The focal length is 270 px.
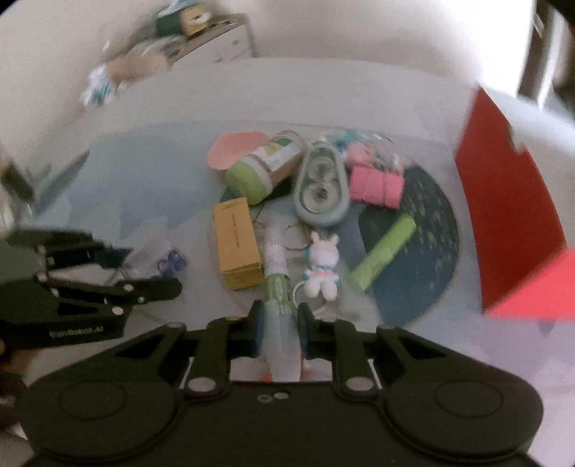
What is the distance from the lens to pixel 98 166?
376 mm

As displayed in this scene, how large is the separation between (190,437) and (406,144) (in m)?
0.351

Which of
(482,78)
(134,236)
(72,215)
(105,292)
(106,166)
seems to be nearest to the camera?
(105,292)

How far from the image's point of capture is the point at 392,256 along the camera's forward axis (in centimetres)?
20.6

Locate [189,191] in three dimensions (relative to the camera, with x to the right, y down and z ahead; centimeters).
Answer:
(-10.7, -6.3, 29.3)

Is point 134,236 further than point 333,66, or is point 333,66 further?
point 333,66

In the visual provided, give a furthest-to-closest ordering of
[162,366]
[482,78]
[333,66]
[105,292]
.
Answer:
1. [482,78]
2. [333,66]
3. [105,292]
4. [162,366]

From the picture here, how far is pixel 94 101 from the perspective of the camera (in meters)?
0.575

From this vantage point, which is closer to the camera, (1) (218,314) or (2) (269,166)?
(1) (218,314)

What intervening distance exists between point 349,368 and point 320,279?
13.4 centimetres

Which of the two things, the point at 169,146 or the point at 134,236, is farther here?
the point at 169,146

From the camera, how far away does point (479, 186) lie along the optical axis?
20.2 centimetres

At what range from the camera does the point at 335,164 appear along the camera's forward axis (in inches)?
9.40

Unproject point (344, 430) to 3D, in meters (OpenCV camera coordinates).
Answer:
(0.012, 0.036, 0.042)

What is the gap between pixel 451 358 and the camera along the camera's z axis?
6.0 centimetres

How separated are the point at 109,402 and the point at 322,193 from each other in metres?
0.222

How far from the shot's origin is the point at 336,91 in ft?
1.265

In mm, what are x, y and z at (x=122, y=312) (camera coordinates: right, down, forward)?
(-93, 39, 132)

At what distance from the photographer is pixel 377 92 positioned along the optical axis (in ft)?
1.230

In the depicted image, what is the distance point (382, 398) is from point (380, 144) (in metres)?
0.310

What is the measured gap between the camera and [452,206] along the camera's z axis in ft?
0.771

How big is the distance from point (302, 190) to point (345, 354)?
189 millimetres

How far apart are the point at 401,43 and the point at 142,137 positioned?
42.60 inches
